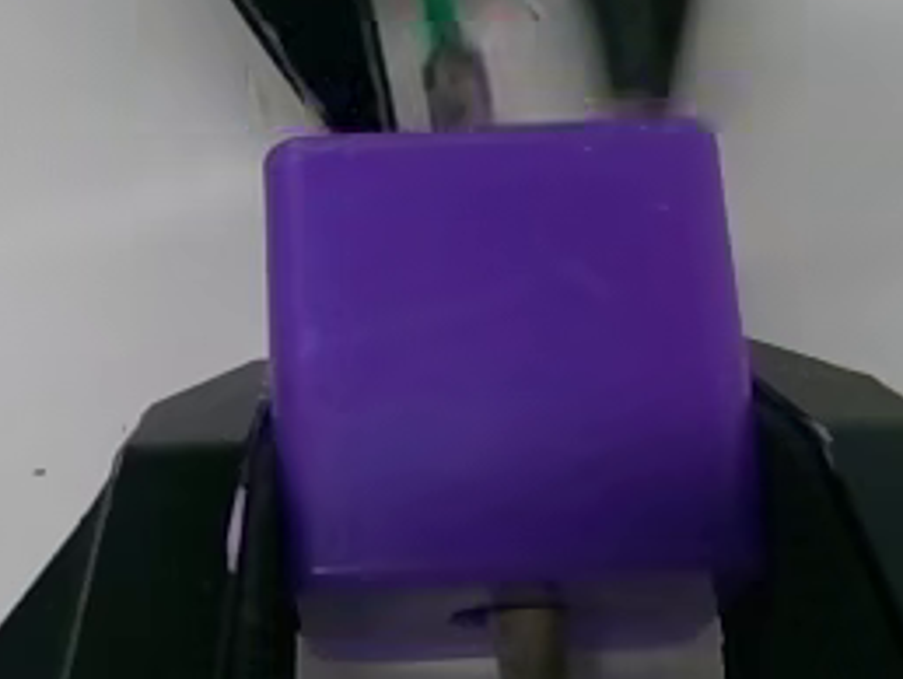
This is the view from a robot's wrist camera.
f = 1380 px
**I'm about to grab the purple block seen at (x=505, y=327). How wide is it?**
2.8 centimeters

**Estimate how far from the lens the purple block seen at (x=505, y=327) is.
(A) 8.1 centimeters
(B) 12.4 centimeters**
(A)

